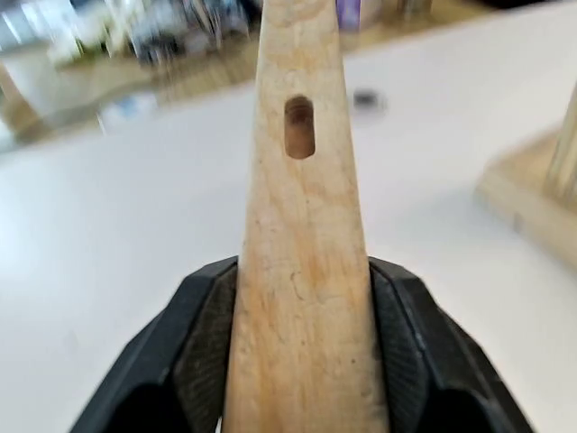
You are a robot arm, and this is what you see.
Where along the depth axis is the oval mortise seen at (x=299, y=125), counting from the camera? ~10.9 cm
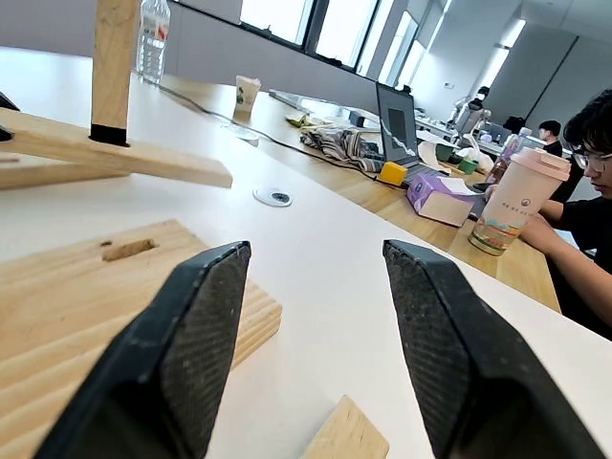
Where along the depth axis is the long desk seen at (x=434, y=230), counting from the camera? ~56.9 cm
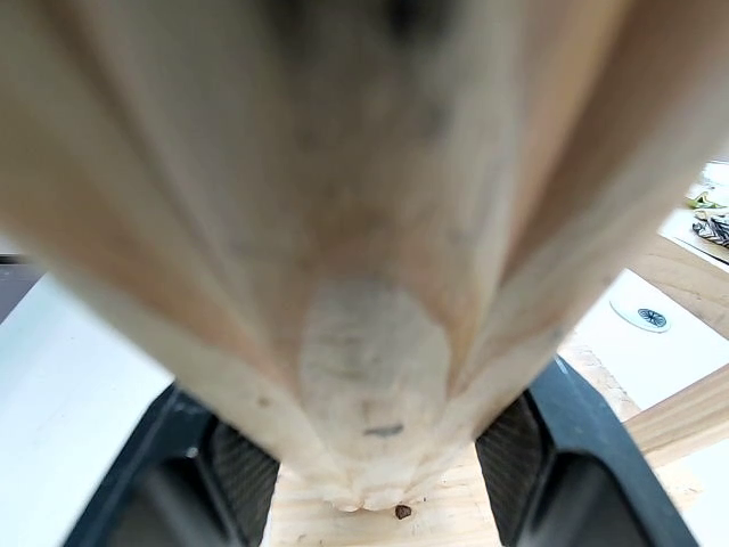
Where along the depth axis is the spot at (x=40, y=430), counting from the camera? ~19.2 cm
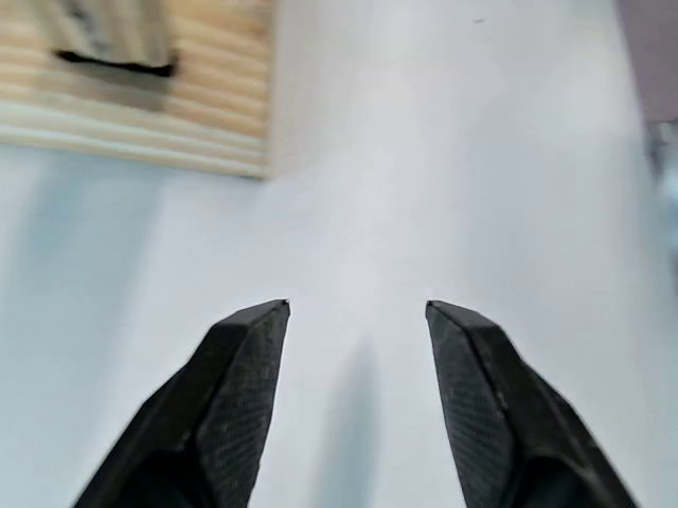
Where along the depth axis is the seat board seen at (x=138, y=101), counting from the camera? ~13.3 cm
